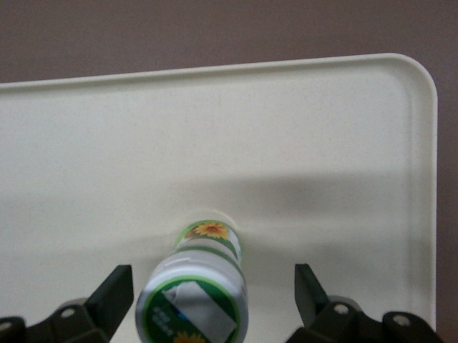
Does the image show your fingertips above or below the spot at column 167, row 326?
above

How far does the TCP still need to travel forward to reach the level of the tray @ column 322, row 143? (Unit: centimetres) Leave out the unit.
5.8

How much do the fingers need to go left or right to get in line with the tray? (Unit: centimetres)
right by 7.6

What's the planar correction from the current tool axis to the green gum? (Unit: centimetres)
left by 0.6 and down by 0.2

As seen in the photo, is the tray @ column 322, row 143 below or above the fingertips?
above

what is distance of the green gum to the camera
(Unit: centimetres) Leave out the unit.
12.7

